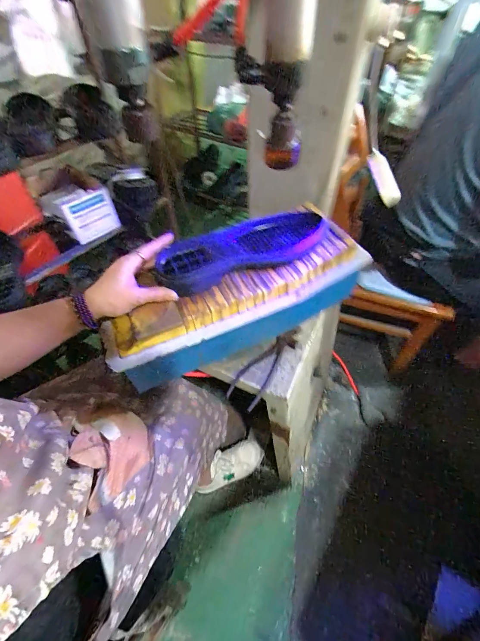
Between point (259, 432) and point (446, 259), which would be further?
point (259, 432)

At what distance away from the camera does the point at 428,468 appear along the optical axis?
3.322ft

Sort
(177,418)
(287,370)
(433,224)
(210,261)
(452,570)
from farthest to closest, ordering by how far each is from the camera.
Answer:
(452,570)
(433,224)
(177,418)
(287,370)
(210,261)

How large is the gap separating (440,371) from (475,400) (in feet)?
0.44

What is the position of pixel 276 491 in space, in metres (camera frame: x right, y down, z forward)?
(0.124, 0.581, 1.008)

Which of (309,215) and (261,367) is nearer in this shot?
(309,215)

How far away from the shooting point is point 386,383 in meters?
1.18

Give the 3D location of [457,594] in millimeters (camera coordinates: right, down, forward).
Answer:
(590, 742, 803)

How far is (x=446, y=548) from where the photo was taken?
0.88 metres

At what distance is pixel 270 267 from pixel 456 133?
59.2cm

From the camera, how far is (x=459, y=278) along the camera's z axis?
833mm

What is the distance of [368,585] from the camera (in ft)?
2.83

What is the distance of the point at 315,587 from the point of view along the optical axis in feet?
2.88

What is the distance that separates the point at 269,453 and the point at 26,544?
0.85m

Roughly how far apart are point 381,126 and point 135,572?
1.43 metres

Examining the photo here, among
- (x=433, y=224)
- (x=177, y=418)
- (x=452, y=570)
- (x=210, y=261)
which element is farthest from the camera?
(x=452, y=570)

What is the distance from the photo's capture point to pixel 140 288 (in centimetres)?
41.3

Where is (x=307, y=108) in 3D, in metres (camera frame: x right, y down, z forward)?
(0.098, -0.309, 0.433)

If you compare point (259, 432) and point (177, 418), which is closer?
point (177, 418)

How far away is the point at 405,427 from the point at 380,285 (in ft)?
1.83

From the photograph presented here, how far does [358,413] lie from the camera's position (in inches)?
45.74

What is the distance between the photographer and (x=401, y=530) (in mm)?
942

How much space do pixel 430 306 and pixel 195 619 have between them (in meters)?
1.12
